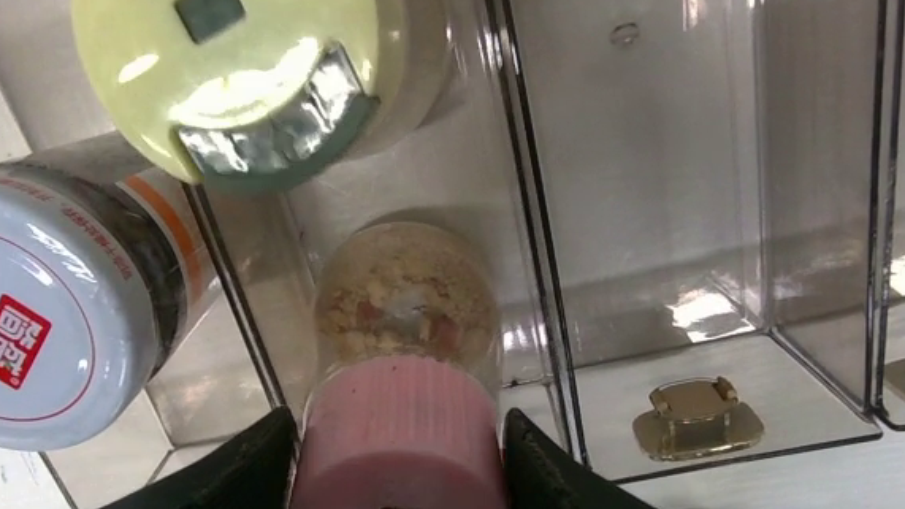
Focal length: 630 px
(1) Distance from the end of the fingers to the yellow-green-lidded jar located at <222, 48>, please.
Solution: Around 3.4in to the yellow-green-lidded jar located at <222, 48>.
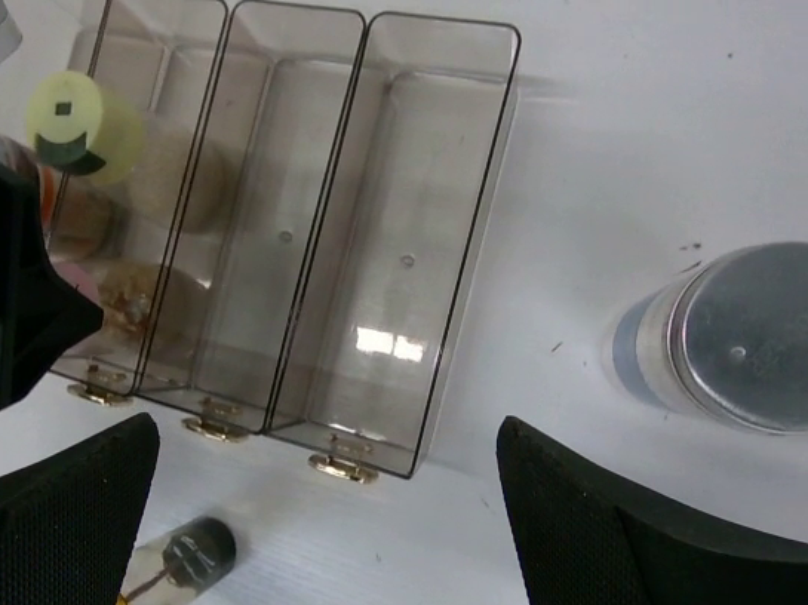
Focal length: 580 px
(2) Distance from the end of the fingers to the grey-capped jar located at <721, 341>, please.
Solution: Around 4.8in to the grey-capped jar located at <721, 341>.
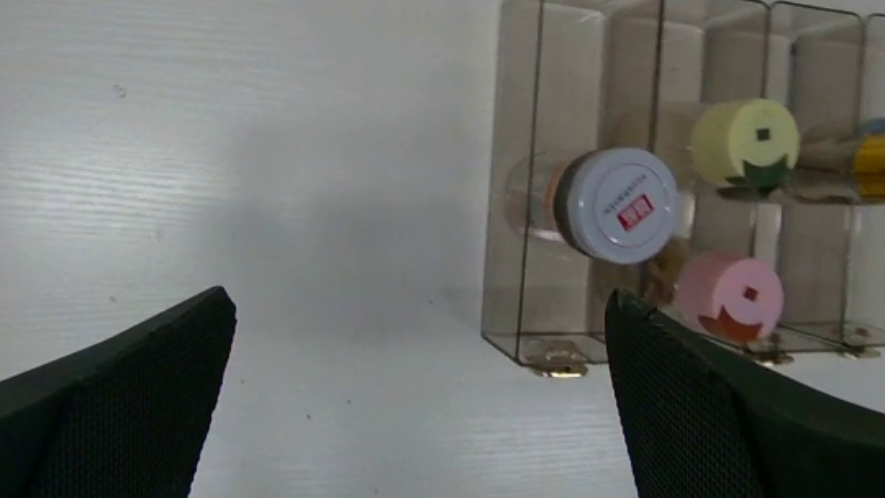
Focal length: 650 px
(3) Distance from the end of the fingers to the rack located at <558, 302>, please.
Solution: Around 11.9in to the rack located at <558, 302>.
